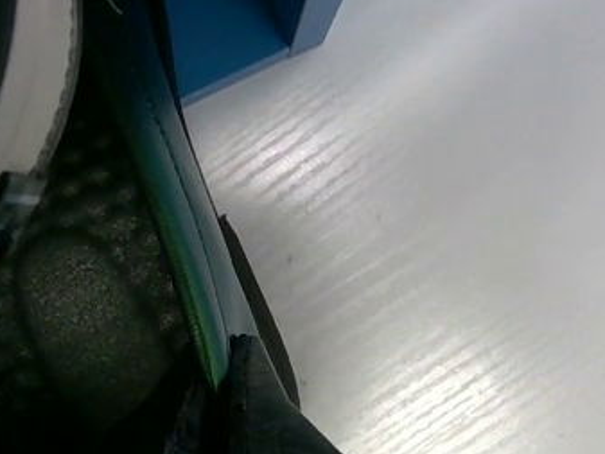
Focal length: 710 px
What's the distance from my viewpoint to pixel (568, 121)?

22.4 cm

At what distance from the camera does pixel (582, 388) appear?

22.4 cm

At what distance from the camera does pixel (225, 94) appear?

21.5 cm

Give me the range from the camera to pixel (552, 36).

22.4 cm

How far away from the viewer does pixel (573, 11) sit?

22.5 cm

